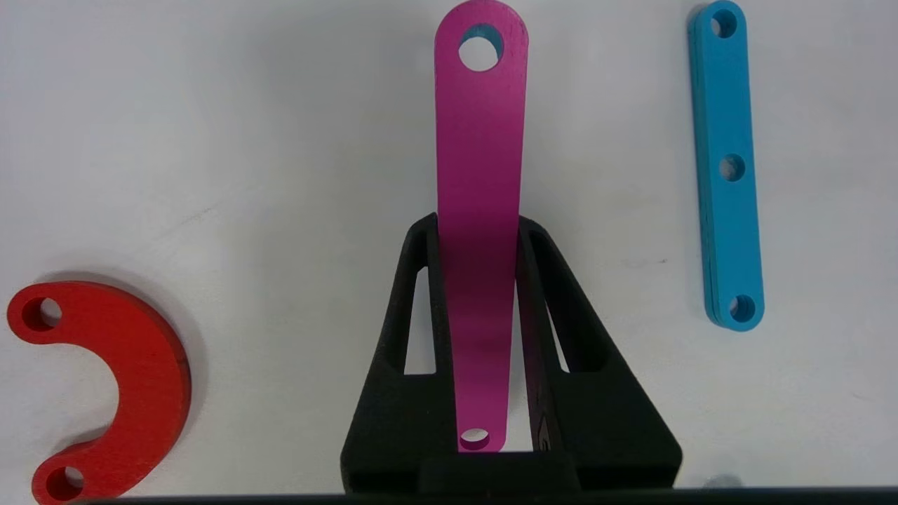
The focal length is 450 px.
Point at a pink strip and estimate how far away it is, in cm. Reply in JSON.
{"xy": [481, 139], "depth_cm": 10.8}
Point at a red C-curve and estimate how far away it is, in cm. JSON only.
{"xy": [132, 372], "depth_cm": 13.6}
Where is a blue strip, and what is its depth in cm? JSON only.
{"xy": [730, 169], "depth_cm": 16.2}
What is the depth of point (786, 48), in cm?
17.1
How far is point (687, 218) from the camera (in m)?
0.165
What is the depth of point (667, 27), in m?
0.165
